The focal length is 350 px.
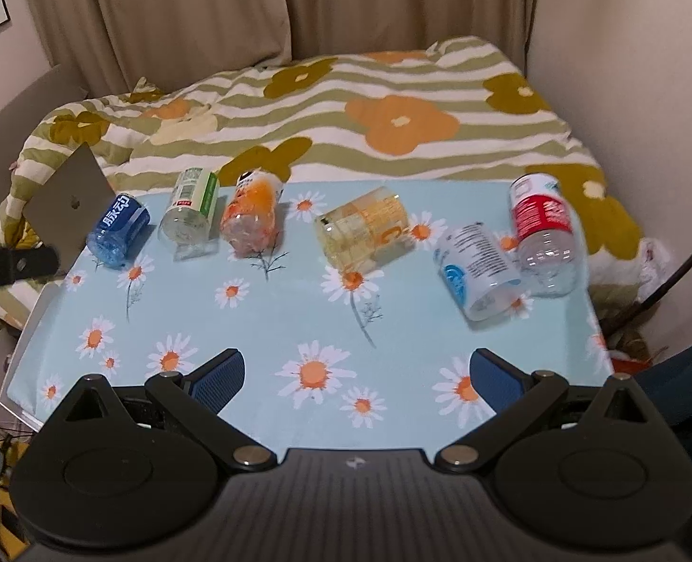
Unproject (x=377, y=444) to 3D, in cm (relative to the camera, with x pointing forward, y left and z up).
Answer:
(25.9, -2.5, -13.0)

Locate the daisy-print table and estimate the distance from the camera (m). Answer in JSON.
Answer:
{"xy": [264, 356], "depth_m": 0.317}

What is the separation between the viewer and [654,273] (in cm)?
56.2

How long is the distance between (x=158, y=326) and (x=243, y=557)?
1.219 ft

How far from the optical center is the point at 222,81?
1176mm

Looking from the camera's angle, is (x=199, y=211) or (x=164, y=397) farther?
(x=199, y=211)

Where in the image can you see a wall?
(643, 72)

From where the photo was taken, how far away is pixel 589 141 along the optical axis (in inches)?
32.18

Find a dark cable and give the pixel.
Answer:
(680, 271)

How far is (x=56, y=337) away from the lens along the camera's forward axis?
356 millimetres

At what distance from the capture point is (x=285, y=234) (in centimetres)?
40.3

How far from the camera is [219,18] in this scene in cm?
106.7

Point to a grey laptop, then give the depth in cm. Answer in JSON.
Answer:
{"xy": [72, 200], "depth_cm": 68.0}

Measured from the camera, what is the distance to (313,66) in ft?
3.571

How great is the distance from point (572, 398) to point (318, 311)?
0.276m

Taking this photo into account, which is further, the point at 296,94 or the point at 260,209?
the point at 296,94

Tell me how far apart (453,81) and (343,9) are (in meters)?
0.605

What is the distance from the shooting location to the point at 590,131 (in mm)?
801

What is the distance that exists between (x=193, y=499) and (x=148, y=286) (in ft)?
1.343

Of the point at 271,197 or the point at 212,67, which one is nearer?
the point at 271,197

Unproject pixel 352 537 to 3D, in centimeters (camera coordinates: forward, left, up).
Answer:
(3.9, -0.1, -3.5)
